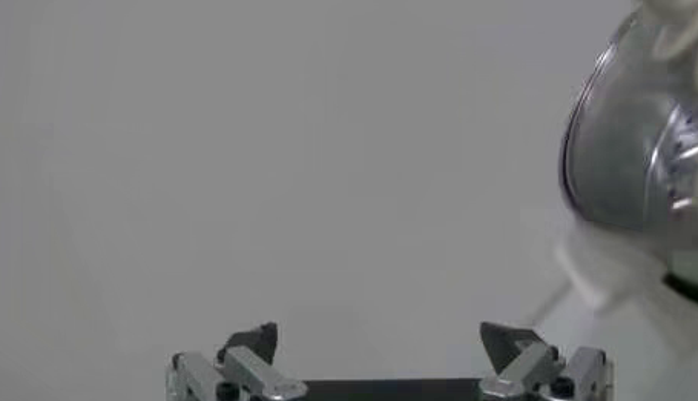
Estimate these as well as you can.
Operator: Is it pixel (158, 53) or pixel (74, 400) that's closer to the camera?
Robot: Pixel (158, 53).
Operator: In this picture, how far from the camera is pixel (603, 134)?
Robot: Approx. 35.3 cm.
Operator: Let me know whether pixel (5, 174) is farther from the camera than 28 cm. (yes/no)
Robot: Yes.
